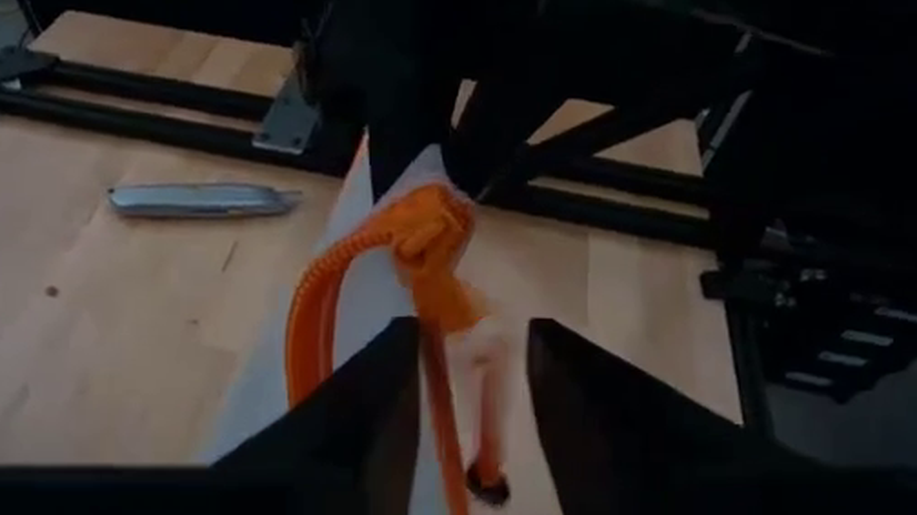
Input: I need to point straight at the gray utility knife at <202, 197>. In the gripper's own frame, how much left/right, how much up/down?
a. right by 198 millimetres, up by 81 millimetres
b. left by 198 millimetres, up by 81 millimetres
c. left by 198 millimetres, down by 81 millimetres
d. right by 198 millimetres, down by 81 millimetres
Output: c
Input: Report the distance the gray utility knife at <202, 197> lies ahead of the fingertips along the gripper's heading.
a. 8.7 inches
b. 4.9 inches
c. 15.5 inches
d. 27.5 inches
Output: c
